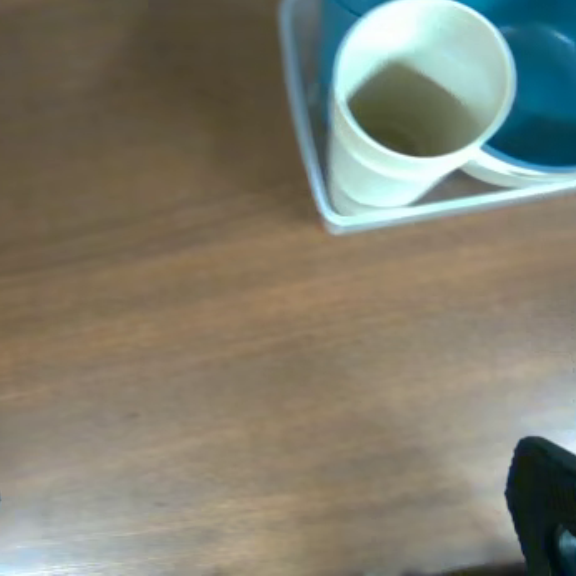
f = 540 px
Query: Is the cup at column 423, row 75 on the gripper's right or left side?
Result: right
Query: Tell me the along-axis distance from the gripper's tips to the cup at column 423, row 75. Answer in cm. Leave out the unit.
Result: 29.0
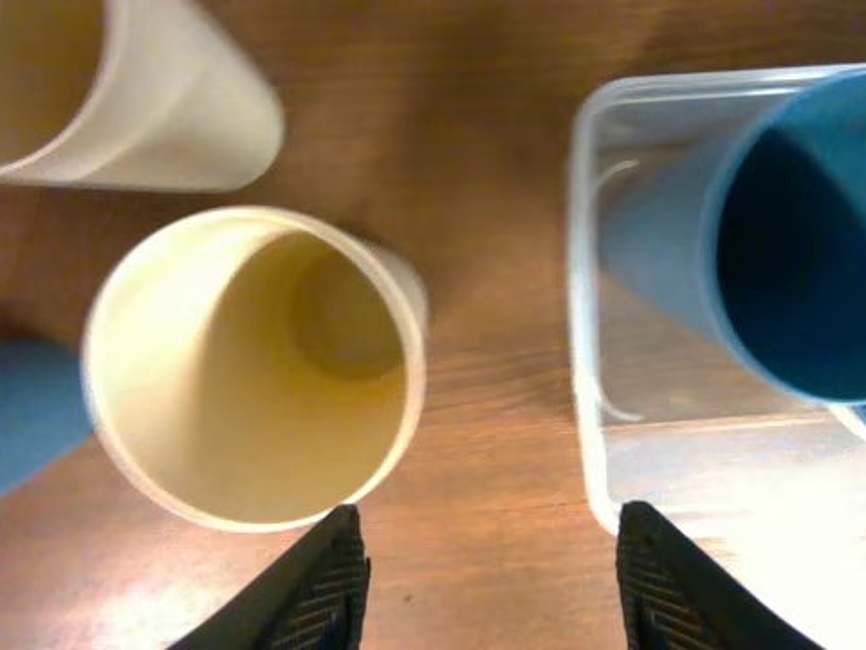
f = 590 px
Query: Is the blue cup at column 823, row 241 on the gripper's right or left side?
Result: right
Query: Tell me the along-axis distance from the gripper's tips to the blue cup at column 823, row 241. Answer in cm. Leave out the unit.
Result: 15.9
